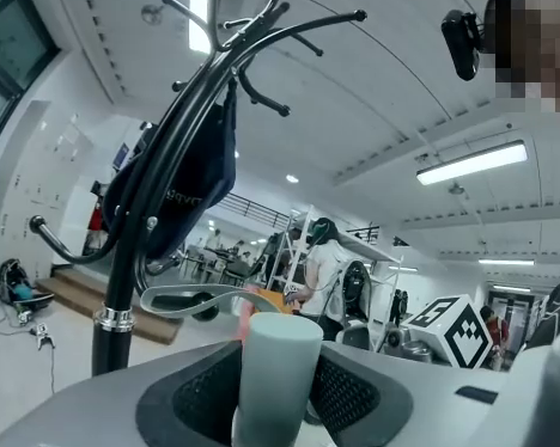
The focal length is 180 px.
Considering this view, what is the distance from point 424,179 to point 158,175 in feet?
7.80

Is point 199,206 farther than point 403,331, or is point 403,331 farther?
point 199,206

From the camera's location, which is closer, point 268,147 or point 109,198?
point 109,198

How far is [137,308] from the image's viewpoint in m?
1.66

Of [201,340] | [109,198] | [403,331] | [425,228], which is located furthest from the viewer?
[425,228]

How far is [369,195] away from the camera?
3119 mm

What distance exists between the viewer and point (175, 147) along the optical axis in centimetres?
19.5

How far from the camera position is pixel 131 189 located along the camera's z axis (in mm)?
175

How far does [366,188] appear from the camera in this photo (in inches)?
116.68

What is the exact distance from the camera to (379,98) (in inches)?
59.25

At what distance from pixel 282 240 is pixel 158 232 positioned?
2381 mm

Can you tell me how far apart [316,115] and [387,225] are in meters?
2.66

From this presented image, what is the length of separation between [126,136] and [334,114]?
3.54 meters

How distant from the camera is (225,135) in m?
0.25

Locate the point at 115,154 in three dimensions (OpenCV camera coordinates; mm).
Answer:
(-2923, -1364, 2534)

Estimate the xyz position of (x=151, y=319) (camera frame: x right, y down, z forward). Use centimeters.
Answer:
(-148.6, 106.5, 160.8)

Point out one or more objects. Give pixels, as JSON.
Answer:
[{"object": "pale round handle", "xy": [278, 380]}]

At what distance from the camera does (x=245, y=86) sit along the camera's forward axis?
26.5 centimetres
